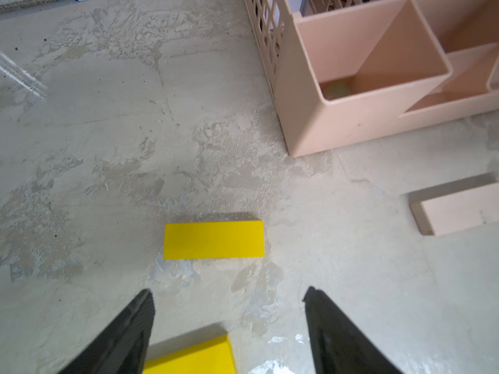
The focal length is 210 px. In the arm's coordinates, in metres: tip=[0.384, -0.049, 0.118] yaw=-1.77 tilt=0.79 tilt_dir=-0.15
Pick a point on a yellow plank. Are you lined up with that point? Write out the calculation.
Yellow plank: pixel (214, 239)
Where the gripper would land if lowered straight down: (242, 278)
Error right in the image ≈ -0.025 m
Error up in the image ≈ 0.032 m
Image right, in the arm's axes = (cos(yaw), sin(yaw)) = (cos(-1.77), sin(-1.77)) = (-0.198, -0.980)
Image up, in the arm's axes = (-sin(yaw), cos(yaw)) = (0.980, -0.198)
Move = error right × image right + error up × image up = -0.025 × (-0.198, -0.980) + 0.032 × (0.980, -0.198) = (0.036, 0.018) m
New position = tip + move = (0.384, -0.049) + (0.036, 0.018) = (0.420, -0.031) m
Length of the move = √(0.036² + 0.018²) = 0.040 m
Lined up (within 0.02 m)? 0.040 ≥ 0.02, so no
